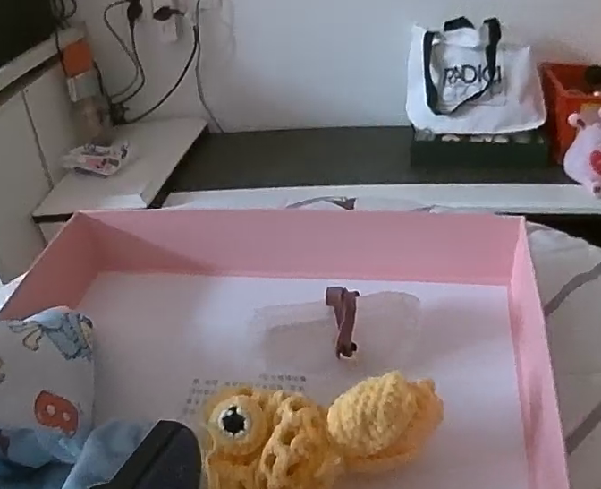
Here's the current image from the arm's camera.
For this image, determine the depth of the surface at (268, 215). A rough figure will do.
34 cm

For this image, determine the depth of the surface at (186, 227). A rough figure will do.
36 cm

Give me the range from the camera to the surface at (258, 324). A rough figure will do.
33 cm

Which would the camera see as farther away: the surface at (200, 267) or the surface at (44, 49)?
The surface at (44, 49)

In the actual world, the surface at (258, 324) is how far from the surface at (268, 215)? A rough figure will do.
7 cm

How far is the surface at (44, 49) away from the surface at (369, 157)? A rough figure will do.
86 cm

